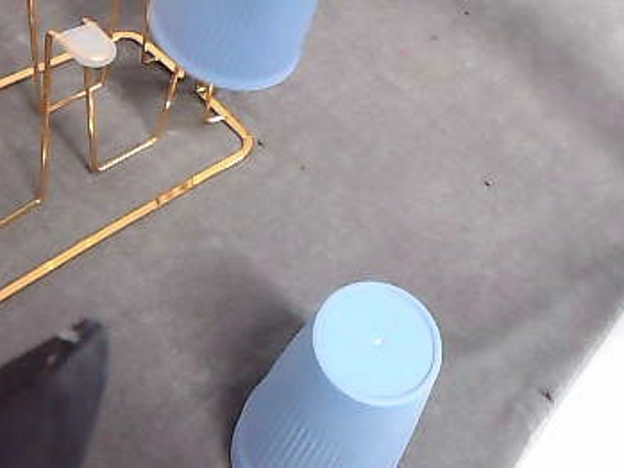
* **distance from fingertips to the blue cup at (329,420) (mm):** 234
